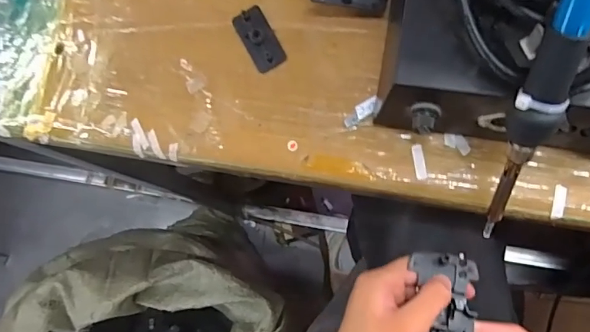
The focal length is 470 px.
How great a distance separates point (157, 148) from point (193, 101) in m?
0.037

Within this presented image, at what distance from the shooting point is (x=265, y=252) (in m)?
1.109

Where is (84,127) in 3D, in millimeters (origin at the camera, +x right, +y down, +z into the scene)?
(-133, -23, 321)

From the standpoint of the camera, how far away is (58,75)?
0.330m

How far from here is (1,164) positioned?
3.574ft

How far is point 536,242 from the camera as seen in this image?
2.733 ft

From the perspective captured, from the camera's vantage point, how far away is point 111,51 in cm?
32.5

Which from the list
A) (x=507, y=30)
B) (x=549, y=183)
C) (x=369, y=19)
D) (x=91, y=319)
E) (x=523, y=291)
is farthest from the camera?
(x=523, y=291)

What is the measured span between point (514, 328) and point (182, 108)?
255 millimetres

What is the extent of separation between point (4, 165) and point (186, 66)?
3.161 ft

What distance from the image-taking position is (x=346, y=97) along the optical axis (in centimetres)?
29.1

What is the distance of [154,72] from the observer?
316mm

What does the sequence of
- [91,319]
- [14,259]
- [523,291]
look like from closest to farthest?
[91,319], [523,291], [14,259]

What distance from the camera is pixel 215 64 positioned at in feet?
1.011

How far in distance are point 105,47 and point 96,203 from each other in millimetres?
949

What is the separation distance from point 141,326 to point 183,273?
0.241 m

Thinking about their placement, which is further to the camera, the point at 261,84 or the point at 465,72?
the point at 261,84

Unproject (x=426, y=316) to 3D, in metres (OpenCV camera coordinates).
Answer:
(0.080, 0.092, 0.273)

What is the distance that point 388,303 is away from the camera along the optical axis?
0.283 meters

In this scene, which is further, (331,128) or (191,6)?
(191,6)

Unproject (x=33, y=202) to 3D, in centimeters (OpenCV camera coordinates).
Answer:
(-63.1, 9.4, 121.7)

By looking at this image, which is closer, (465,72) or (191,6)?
(465,72)
